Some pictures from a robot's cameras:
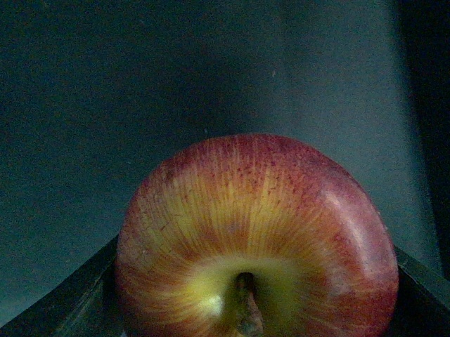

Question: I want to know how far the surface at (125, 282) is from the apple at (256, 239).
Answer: I'd say 3.5 centimetres.

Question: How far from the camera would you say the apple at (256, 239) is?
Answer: Roughly 6.1 centimetres.

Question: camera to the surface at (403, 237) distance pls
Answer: It's roughly 24.4 centimetres from the lens.

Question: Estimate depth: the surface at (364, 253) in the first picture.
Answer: The camera is 6.2 centimetres from the surface at (364, 253) in the first picture.

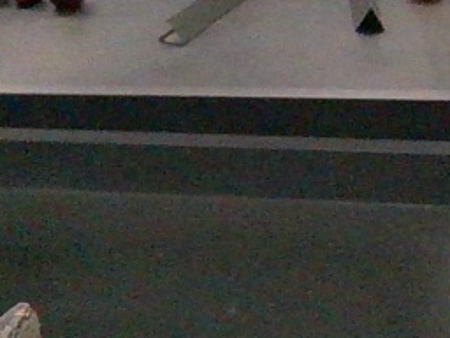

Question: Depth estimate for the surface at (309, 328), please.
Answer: That's 64.3 centimetres.

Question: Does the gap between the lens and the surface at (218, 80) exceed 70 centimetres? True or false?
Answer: True.

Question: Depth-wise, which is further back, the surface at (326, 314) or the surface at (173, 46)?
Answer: Looks like the surface at (173, 46).

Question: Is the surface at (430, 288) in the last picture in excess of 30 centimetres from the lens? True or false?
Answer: True.

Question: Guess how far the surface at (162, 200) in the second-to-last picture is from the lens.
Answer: I'd estimate 6.4 centimetres.

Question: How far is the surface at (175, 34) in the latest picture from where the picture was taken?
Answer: Its depth is about 120.7 centimetres.

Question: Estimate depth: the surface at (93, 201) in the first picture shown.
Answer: 25.7 centimetres.

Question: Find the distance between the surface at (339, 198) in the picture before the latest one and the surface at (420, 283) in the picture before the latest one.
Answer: The distance is about 3.2 centimetres.

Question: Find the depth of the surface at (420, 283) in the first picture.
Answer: The depth is 6.8 centimetres.

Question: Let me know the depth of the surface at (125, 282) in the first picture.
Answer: I'd estimate 6.9 centimetres.

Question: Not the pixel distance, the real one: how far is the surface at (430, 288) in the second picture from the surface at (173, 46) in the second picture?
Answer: Somewhere around 65.9 centimetres.

